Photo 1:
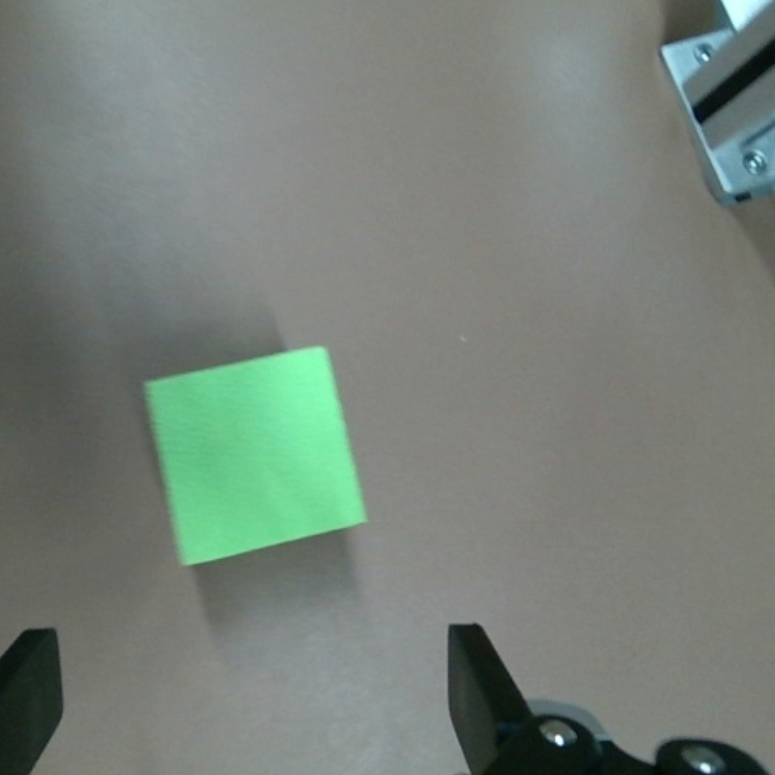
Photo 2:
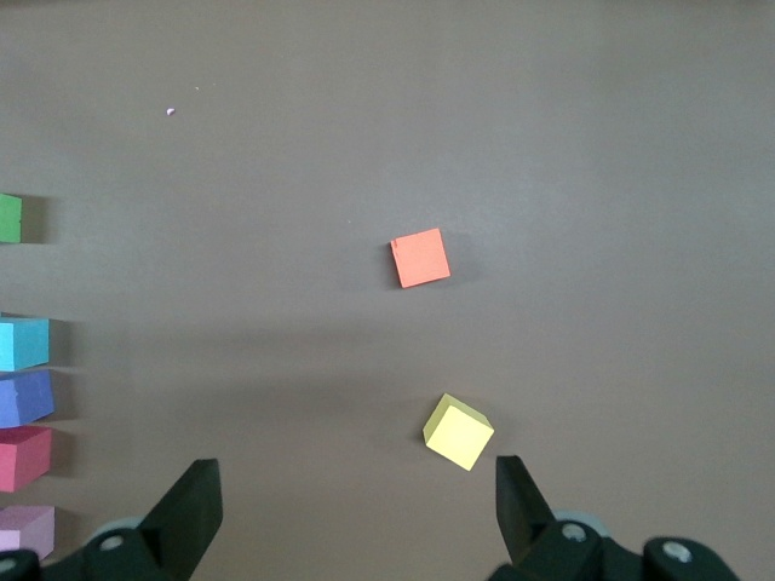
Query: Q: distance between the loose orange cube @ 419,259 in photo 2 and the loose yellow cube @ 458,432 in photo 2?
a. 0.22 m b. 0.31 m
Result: a
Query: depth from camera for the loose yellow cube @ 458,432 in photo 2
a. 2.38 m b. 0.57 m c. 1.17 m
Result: b
